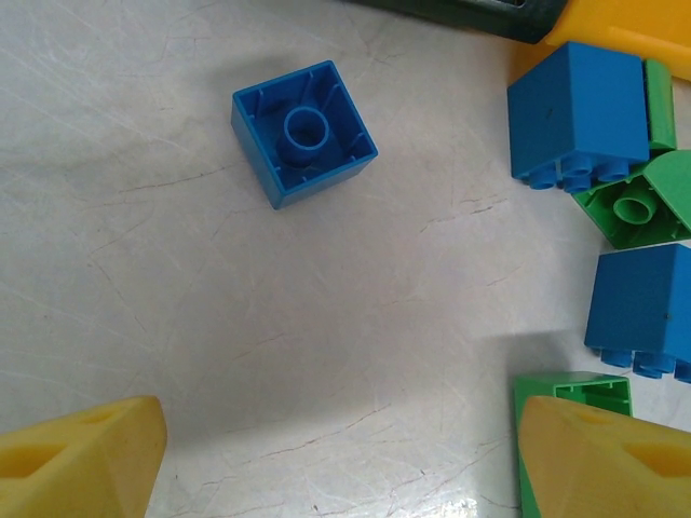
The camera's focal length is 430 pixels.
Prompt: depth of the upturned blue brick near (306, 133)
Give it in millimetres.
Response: Approximately 128 millimetres.

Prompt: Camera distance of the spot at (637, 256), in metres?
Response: Approximately 0.156 metres.

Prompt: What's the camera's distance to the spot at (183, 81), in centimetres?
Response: Approximately 13.5 centimetres.

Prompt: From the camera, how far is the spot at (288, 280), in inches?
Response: Approximately 5.4 inches.

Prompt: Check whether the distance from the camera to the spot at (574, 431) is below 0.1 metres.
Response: Yes.

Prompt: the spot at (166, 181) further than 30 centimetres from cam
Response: No.

